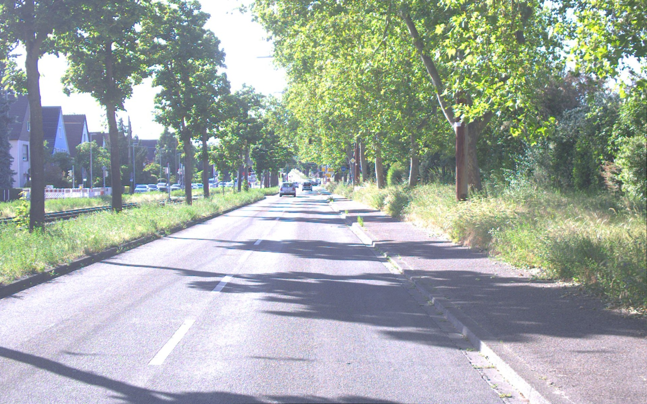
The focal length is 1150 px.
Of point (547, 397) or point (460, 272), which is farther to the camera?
point (460, 272)

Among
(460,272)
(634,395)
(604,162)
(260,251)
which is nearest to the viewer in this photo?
(634,395)

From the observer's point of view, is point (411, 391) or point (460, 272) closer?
point (411, 391)

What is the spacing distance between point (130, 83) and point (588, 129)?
2014 centimetres

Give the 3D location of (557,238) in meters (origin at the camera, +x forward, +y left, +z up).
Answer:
(15.90, -3.25, -0.56)

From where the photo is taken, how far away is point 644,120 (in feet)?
125

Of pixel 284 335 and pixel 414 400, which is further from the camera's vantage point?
pixel 284 335

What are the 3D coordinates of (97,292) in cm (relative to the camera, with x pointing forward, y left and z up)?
(1535, 298, -125)

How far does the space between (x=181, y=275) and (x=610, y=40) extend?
752cm

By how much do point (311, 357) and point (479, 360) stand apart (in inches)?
56.0

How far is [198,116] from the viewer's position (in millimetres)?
53211

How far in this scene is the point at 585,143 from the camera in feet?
150

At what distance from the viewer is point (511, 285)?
593 inches

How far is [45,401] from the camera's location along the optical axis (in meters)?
7.91

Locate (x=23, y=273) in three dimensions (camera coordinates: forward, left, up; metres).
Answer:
(16.50, 4.26, -1.08)

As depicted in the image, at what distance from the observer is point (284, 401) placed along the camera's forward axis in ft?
25.9

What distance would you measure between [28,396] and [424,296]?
24.6ft

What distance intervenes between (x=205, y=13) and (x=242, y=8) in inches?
649

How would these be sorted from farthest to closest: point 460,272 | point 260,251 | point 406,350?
point 260,251 → point 460,272 → point 406,350

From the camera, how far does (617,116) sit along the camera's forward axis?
40.6 m

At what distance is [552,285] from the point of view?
14.8m

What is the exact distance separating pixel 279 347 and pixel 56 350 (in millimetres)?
1987

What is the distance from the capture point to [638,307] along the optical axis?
11.9 m
